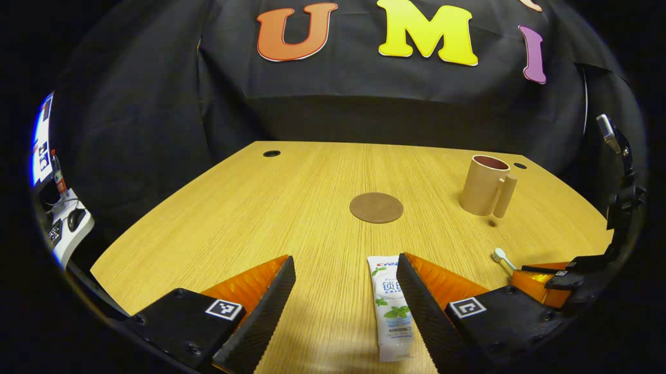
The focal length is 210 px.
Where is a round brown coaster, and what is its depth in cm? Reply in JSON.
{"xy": [374, 205], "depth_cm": 33.0}
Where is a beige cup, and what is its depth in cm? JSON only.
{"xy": [489, 181], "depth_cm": 26.1}
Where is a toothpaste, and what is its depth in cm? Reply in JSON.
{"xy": [394, 328], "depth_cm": 12.4}
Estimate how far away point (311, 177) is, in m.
0.424
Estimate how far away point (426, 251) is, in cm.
23.1
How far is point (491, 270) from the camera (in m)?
0.185
